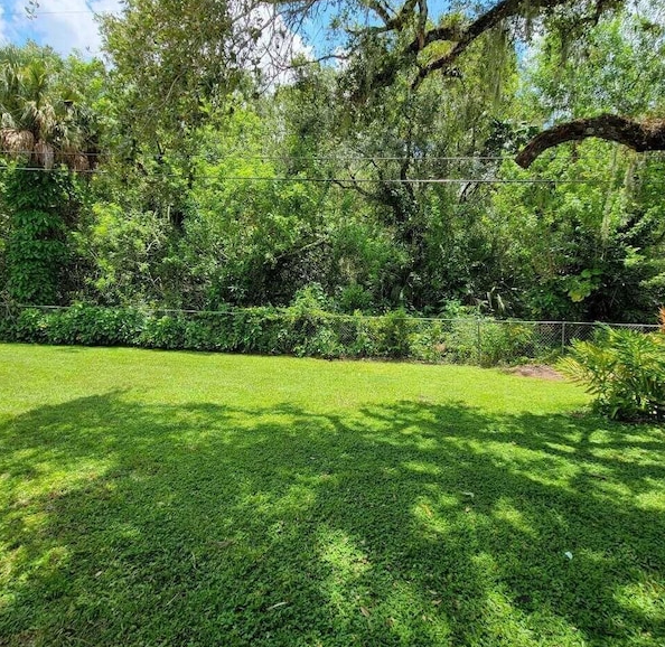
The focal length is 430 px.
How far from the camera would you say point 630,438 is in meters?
4.40

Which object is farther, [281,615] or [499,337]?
[499,337]

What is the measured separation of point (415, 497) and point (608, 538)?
3.68ft

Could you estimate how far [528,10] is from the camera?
3904mm

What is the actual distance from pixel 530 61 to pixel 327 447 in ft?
35.9

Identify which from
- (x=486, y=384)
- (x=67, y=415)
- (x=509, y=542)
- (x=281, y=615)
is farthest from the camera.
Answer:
(x=486, y=384)

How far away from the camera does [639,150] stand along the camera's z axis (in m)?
3.73

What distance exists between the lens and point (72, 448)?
12.4ft

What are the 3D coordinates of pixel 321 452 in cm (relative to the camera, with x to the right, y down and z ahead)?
(-9, 114, 380)

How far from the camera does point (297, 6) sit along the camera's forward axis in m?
3.32

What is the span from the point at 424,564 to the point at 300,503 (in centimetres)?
93

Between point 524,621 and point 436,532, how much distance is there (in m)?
0.70

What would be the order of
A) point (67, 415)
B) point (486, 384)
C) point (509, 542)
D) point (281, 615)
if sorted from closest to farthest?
1. point (281, 615)
2. point (509, 542)
3. point (67, 415)
4. point (486, 384)

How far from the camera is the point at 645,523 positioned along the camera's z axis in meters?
2.69

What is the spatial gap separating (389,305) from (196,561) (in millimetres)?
10151

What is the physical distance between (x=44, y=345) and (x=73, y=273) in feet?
8.56

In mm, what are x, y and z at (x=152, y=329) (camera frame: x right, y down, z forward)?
(-4228, 139, 10103)

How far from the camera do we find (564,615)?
189cm

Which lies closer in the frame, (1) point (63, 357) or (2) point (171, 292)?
(1) point (63, 357)

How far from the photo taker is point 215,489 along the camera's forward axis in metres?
3.03

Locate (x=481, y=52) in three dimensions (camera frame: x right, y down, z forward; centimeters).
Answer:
(173, -314, 488)

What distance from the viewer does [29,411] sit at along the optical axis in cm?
486

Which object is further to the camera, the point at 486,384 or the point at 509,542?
the point at 486,384
